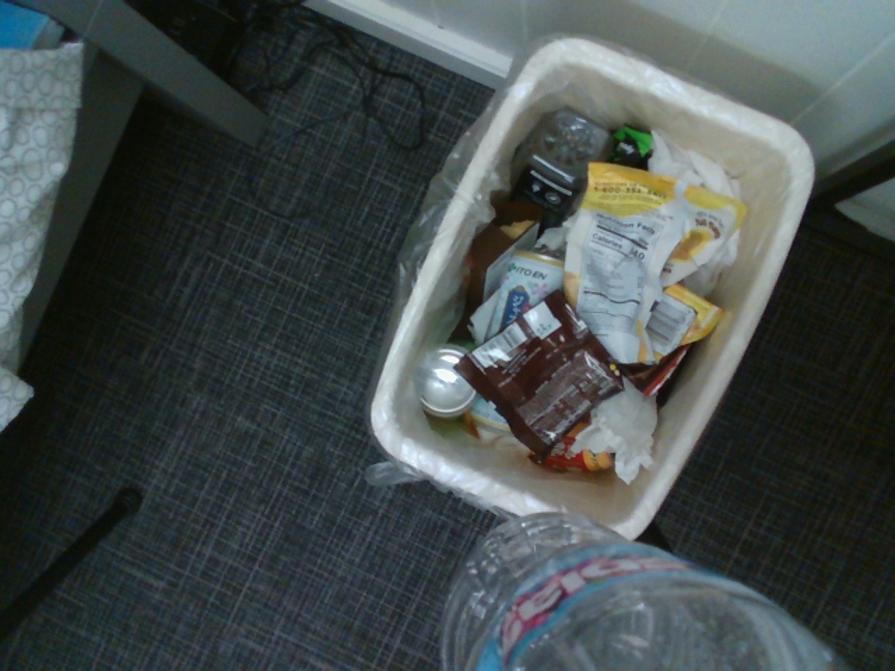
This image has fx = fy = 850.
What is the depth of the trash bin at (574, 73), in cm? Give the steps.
Real size ≈ 31.7 cm
Edges: (484, 505), (673, 76)
Apparent size = √((673 - 484)² + (505 - 76)²) = 469 px
Depth = focal length × real size / apparent size = 850 × 31.7 / 469 = 57.5 cm
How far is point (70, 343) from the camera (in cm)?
101.0
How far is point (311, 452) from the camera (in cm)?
97.7
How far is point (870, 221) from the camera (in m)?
0.83
